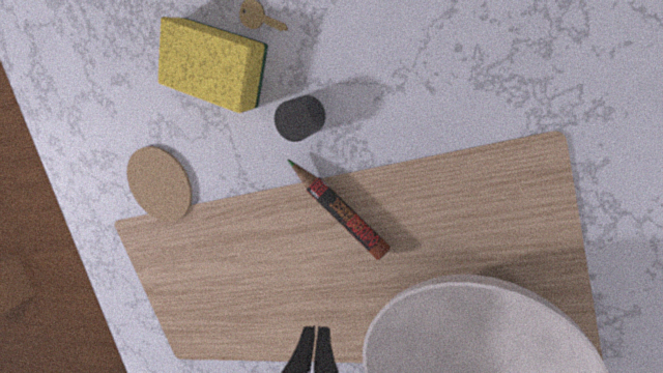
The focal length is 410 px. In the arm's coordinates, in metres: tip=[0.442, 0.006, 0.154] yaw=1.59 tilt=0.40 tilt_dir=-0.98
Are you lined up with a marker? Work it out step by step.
Marker: at (342, 212)
Spot straight below the gripper: (417, 165)
Error right in the image: about -0.060 m
Error up in the image: about -0.048 m
Image right, in the arm's axes = (cos(yaw), sin(yaw)) = (cos(1.59), sin(1.59)) = (-0.019, 1.000)
Image up, in the arm's axes = (-sin(yaw), cos(yaw)) = (-1.000, -0.019)
Move = error right * image right + error up * image up = -0.060 * (-0.019, 1.000) + (-0.048) * (-1.000, -0.019) = (0.049, -0.059) m
Goal = tip + move = (0.442, 0.006) + (0.049, -0.059) = (0.491, -0.053) m
Distance to move = sqrt(0.049^2 + (-0.059)^2) = 0.077 m
Lined up (within 0.02 m)? 0.077 >= 0.02, so no
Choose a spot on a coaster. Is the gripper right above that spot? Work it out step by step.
Coaster: at (160, 183)
Spot straight below the gripper: (417, 165)
Error right in the image: about -0.282 m
Error up in the image: about -0.058 m
Image right, in the arm's axes = (cos(yaw), sin(yaw)) = (cos(1.59), sin(1.59)) = (-0.019, 1.000)
Image up, in the arm's axes = (-sin(yaw), cos(yaw)) = (-1.000, -0.019)
Move = error right * image right + error up * image up = -0.282 * (-0.019, 1.000) + (-0.058) * (-1.000, -0.019) = (0.063, -0.281) m
Goal = tip + move = (0.442, 0.006) + (0.063, -0.281) = (0.505, -0.275) m
Distance to move = sqrt(0.063^2 + (-0.281)^2) = 0.288 m
Lined up (within 0.02 m)? 0.288 >= 0.02, so no
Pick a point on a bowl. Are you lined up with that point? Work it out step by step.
Bowl: at (476, 332)
Spot straight below the gripper: (417, 165)
Error right in the image: about 0.068 m
Error up in the image: about -0.151 m
Image right, in the arm's axes = (cos(yaw), sin(yaw)) = (cos(1.59), sin(1.59)) = (-0.019, 1.000)
Image up, in the arm's axes = (-sin(yaw), cos(yaw)) = (-1.000, -0.019)
Move = error right * image right + error up * image up = 0.068 * (-0.019, 1.000) + (-0.151) * (-1.000, -0.019) = (0.150, 0.071) m
Goal = tip + move = (0.442, 0.006) + (0.150, 0.071) = (0.592, 0.077) m
Distance to move = sqrt(0.150^2 + 0.071^2) = 0.166 m
Lined up (within 0.02 m)? 0.166 >= 0.02, so no
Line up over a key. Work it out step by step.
Key: at (258, 17)
Spot straight below the gripper: (417, 165)
Error right in the image: about -0.146 m
Error up in the image: about 0.116 m
Image right, in the arm's axes = (cos(yaw), sin(yaw)) = (cos(1.59), sin(1.59)) = (-0.019, 1.000)
Image up, in the arm's axes = (-sin(yaw), cos(yaw)) = (-1.000, -0.019)
Move = error right * image right + error up * image up = -0.146 * (-0.019, 1.000) + 0.116 * (-1.000, -0.019) = (-0.113, -0.148) m
Goal = tip + move = (0.442, 0.006) + (-0.113, -0.148) = (0.329, -0.142) m
Distance to move = sqrt((-0.113)^2 + (-0.148)^2) = 0.186 m
Lined up to begin with (within 0.02 m)? 0.186 >= 0.02, so no
